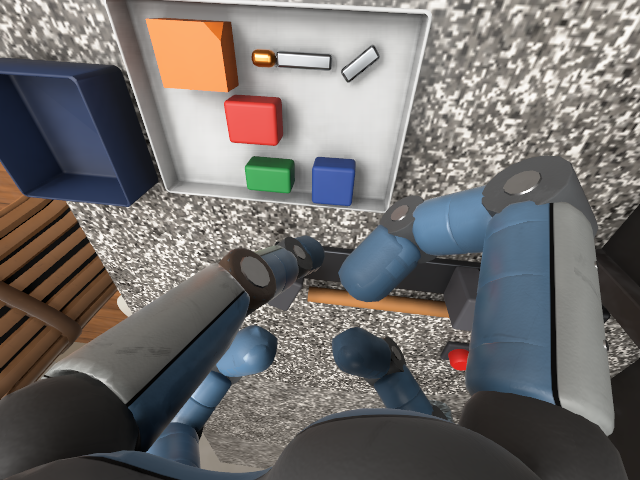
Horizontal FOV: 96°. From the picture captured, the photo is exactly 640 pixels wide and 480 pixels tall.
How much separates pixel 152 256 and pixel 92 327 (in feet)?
8.780

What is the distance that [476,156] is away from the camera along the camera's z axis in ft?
0.998

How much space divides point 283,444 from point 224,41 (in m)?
1.104

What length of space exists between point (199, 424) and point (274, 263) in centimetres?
9.5

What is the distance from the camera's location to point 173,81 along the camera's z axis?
0.260 meters

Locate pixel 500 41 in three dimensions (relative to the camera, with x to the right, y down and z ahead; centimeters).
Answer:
(15.2, -16.7, 24.3)

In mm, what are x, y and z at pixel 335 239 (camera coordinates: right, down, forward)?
(21, -1, 395)

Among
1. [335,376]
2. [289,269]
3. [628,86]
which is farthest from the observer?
[335,376]

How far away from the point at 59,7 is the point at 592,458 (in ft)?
1.410

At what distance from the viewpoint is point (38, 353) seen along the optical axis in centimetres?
70.5

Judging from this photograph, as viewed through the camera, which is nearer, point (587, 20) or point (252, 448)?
point (587, 20)

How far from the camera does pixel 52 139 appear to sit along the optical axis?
34.5cm

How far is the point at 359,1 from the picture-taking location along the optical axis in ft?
0.778

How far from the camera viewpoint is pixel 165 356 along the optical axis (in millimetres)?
59

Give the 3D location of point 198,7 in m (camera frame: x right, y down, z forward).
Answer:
(-0.105, -0.200, 0.249)

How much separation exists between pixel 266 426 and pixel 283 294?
28.01 inches

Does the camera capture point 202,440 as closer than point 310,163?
No

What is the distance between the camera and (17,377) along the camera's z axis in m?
0.661

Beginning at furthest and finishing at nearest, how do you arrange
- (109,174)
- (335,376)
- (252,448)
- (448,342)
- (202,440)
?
(202,440) > (252,448) > (335,376) > (448,342) > (109,174)

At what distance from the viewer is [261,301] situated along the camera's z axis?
0.096 metres

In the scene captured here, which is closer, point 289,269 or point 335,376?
point 289,269

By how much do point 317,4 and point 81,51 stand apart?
0.793 feet

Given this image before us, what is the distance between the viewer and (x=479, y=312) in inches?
2.54
